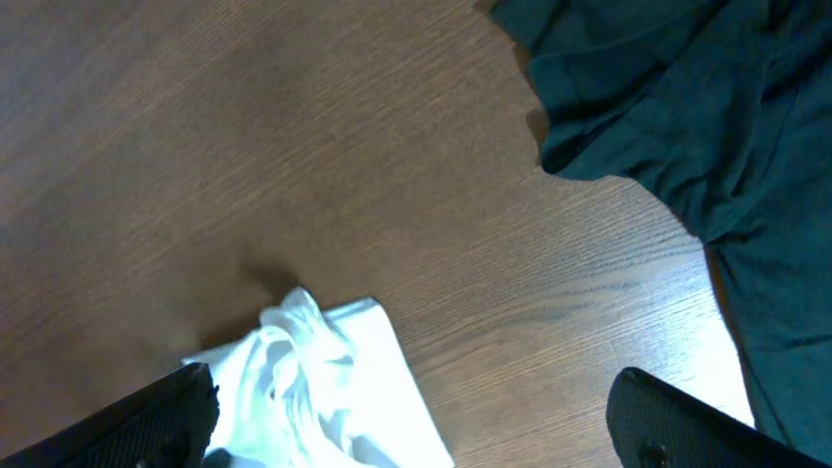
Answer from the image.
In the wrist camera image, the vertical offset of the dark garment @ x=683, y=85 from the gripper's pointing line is 0.05 metres up.
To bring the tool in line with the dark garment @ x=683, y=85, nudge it right.
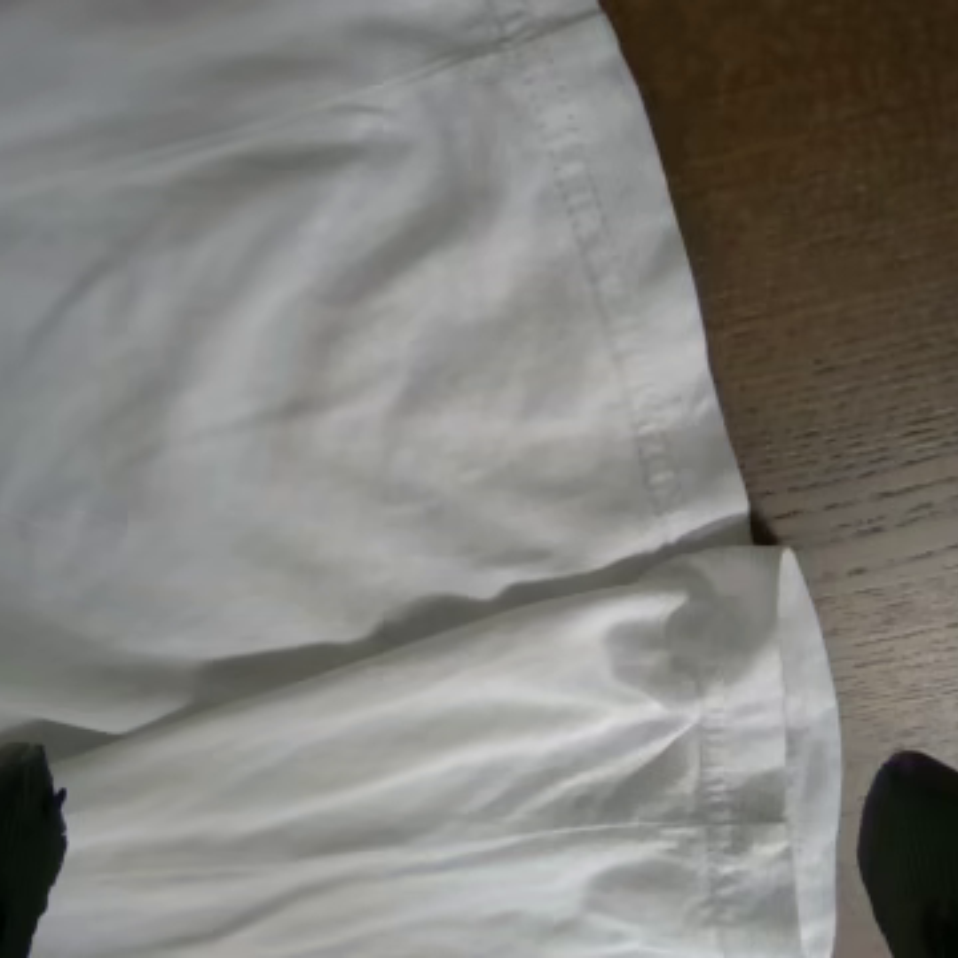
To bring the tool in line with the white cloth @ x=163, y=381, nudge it left.
